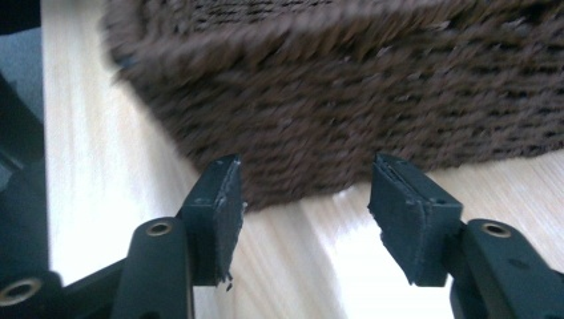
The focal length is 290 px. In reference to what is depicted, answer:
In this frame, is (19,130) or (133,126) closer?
(133,126)

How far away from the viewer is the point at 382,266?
0.508 feet

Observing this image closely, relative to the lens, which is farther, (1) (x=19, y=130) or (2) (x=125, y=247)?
(1) (x=19, y=130)

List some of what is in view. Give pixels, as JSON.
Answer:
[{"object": "basket wall", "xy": [346, 112]}]

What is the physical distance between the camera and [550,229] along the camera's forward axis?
157 mm

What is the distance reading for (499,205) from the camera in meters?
0.17

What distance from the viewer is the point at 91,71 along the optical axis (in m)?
0.24

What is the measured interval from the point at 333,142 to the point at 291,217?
58 mm

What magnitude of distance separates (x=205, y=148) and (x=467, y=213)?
14.9 centimetres

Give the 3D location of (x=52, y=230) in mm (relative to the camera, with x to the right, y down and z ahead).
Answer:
(-142, 44, 178)

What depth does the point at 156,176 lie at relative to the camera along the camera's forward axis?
191 millimetres

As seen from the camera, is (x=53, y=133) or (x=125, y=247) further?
(x=53, y=133)

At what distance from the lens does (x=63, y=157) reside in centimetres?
20.3

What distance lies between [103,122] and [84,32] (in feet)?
0.38

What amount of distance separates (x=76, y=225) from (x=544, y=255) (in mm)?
267

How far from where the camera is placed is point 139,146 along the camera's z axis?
0.20m

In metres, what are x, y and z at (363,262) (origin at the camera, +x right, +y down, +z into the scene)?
(0.045, 0.056, 0.156)

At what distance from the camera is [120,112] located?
0.718 feet
